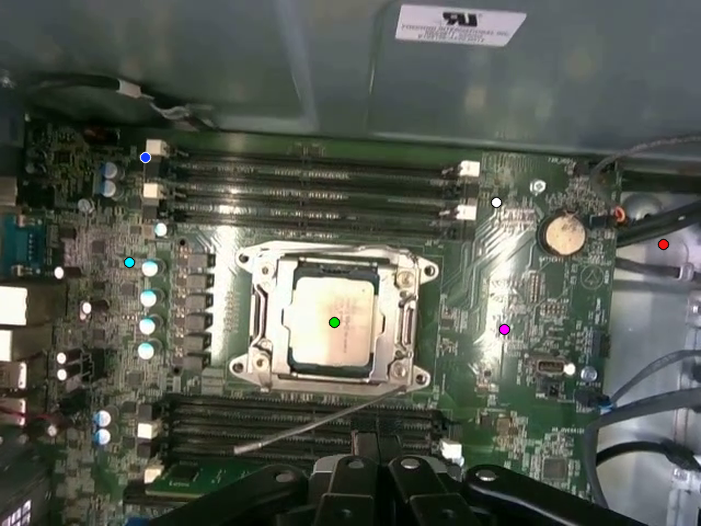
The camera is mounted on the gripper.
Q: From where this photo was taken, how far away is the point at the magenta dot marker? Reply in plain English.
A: I'd estimate 8.9 inches.
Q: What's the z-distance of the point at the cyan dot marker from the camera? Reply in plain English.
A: Estimated at 8.8 inches.
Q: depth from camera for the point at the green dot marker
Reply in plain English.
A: Estimated at 8.5 inches.
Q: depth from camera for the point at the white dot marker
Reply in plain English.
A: Depth: 8.8 inches.
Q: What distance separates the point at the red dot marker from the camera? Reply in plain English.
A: It's roughly 9.5 inches from the lens.
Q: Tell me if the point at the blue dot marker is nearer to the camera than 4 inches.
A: no
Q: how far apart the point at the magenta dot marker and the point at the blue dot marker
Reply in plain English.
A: Looks like 8.1 inches.
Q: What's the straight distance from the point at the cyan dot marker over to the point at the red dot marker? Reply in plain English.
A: It comes to 11.5 inches.
